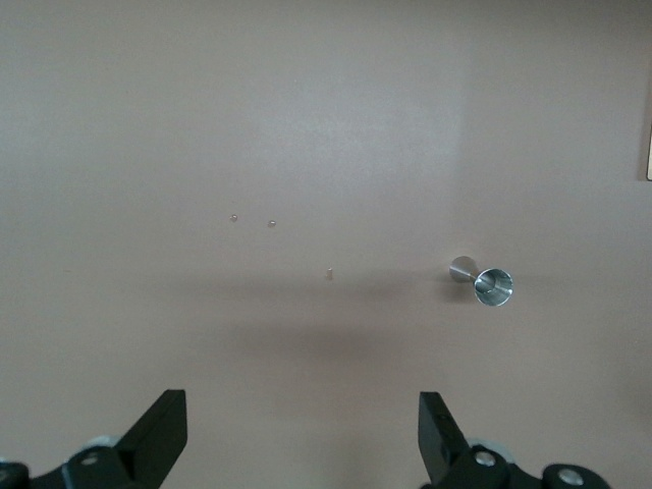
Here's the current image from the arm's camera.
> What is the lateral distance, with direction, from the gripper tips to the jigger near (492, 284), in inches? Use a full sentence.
The off-center distance of the jigger near (492, 284) from the gripper centerline is 8.8 in to the right.
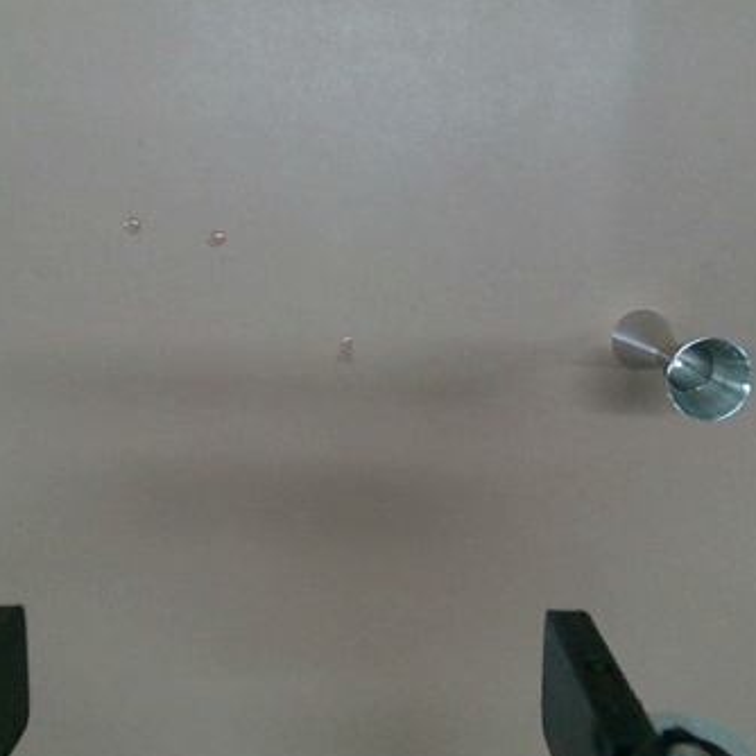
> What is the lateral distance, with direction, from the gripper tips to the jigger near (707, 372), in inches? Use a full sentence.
The off-center distance of the jigger near (707, 372) from the gripper centerline is 8.8 in to the right.
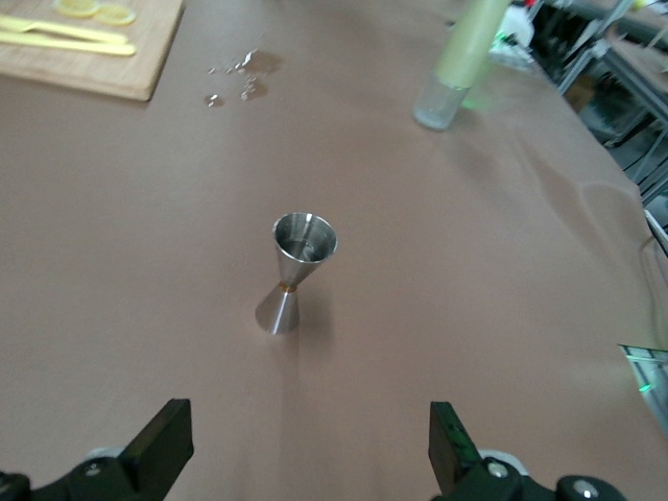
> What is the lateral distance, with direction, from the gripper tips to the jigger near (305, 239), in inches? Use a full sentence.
The off-center distance of the jigger near (305, 239) from the gripper centerline is 0.7 in to the left.
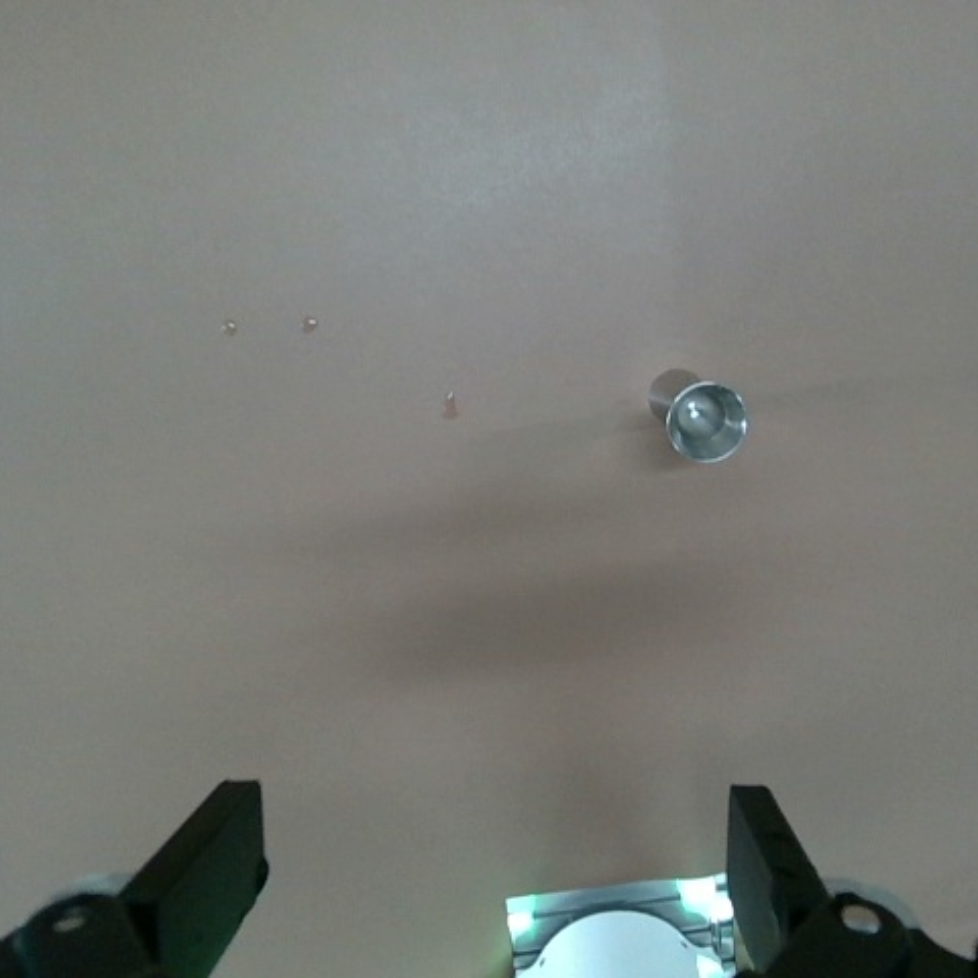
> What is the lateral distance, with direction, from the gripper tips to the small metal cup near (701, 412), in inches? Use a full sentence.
The off-center distance of the small metal cup near (701, 412) from the gripper centerline is 4.7 in to the right.
